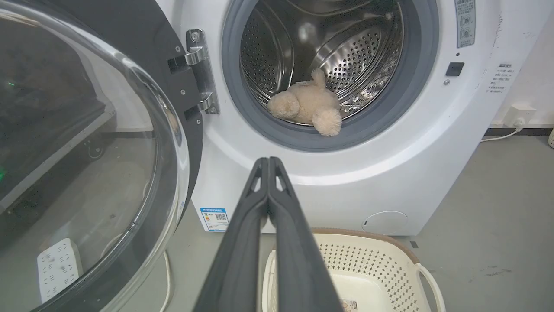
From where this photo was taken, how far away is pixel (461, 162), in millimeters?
410 millimeters
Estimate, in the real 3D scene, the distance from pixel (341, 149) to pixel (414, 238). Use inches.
16.0 inches
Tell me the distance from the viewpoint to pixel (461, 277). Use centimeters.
50.8 centimeters
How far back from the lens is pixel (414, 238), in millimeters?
599 millimeters
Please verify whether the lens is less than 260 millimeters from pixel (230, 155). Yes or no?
no
